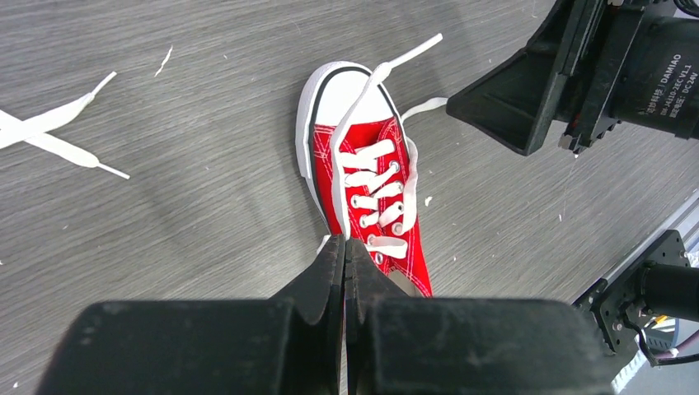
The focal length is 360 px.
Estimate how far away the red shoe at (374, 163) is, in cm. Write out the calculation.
True span: about 9.1 cm
Endpoints: (299, 160), (416, 165)
Span in the image = sqrt((416 - 299)^2 + (165 - 160)^2) = 117 px
Distance = focal length * true span / span in the image = 360 * 9.1 / 117 = 28.0 cm
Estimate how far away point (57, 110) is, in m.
0.220
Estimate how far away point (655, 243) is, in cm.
47.7
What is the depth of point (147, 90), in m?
0.243
